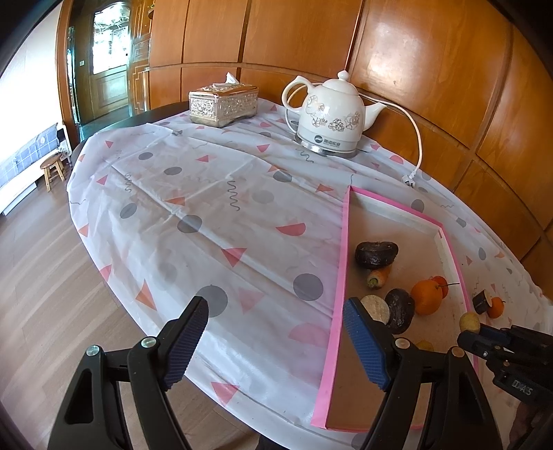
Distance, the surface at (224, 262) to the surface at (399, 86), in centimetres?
Around 56.0 centimetres.
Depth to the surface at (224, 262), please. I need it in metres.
Around 0.209 metres.
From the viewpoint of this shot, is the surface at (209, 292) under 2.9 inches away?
No.
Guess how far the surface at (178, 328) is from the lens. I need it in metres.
Around 0.080 metres.
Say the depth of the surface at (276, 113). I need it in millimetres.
Around 563 millimetres.
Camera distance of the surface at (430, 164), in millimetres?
Around 421 millimetres.
